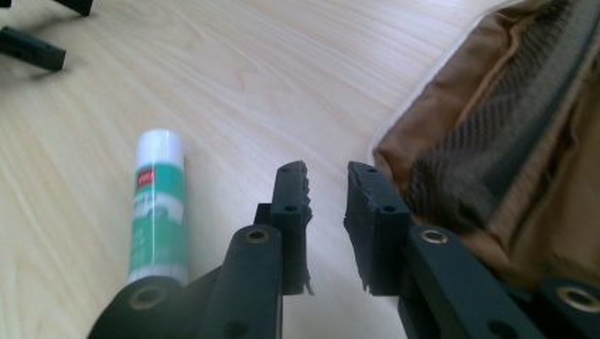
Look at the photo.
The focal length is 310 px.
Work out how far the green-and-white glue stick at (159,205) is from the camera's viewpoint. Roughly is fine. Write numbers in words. One hundred fifty-two millimetres.
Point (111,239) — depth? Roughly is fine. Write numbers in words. One hundred seventy millimetres.
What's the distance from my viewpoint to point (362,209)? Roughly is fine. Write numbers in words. Eighty-four millimetres.
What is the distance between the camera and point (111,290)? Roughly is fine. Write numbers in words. One hundred fifty-four millimetres.
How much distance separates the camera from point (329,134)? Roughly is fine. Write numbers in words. Two hundred millimetres.
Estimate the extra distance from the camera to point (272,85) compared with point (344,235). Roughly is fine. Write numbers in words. Seventy-three millimetres.
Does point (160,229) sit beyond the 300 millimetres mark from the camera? No.
